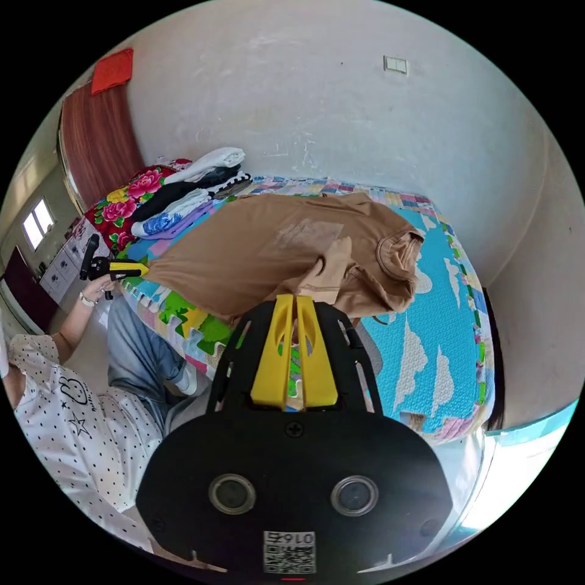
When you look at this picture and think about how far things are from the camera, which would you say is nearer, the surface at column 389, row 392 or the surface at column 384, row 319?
Of the surface at column 384, row 319 and the surface at column 389, row 392, the one nearer the lens is the surface at column 389, row 392.

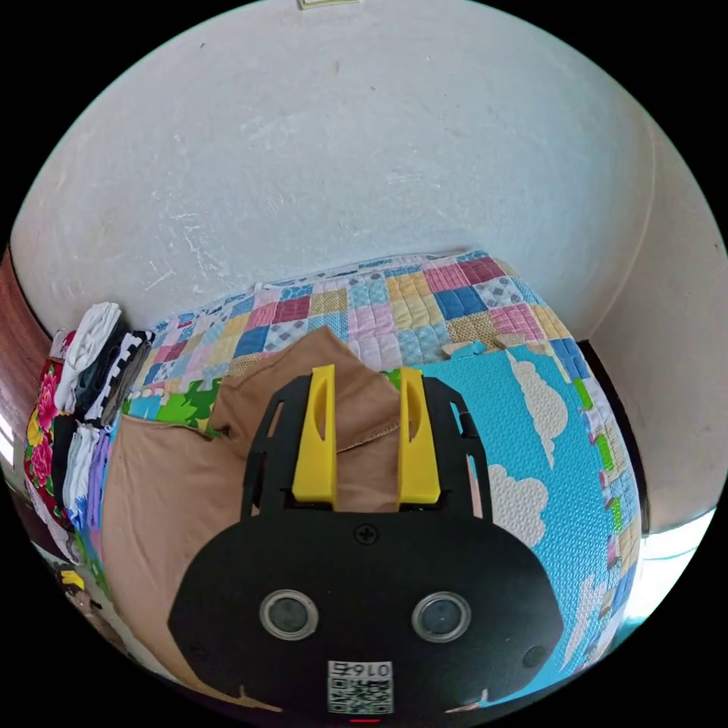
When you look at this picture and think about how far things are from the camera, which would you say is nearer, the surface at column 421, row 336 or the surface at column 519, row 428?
Of the surface at column 519, row 428 and the surface at column 421, row 336, the one nearer the lens is the surface at column 519, row 428.

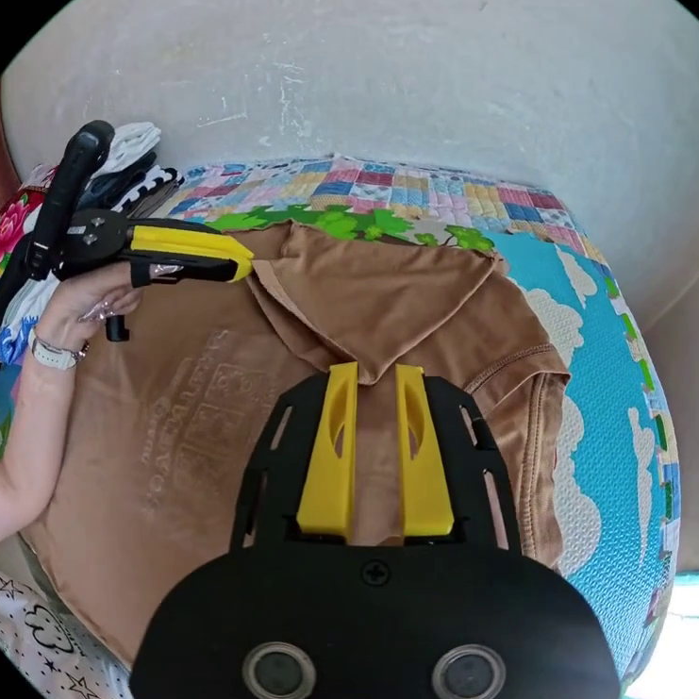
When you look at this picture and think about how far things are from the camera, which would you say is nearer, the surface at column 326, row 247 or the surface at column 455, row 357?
Of the surface at column 455, row 357 and the surface at column 326, row 247, the one nearer the lens is the surface at column 455, row 357.

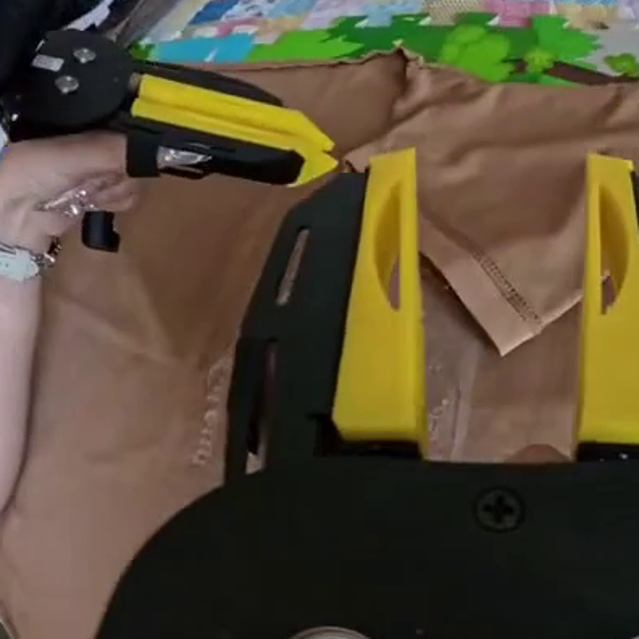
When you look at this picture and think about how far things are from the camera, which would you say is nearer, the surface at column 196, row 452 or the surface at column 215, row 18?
Of the surface at column 215, row 18 and the surface at column 196, row 452, the one nearer the lens is the surface at column 196, row 452.

